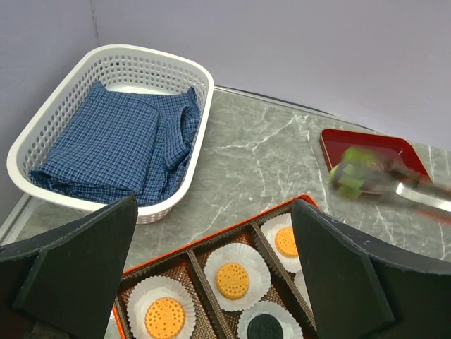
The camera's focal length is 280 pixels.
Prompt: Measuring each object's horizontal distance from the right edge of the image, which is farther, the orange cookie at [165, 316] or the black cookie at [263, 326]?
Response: the orange cookie

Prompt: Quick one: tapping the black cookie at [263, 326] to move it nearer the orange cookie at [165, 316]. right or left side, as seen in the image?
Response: right

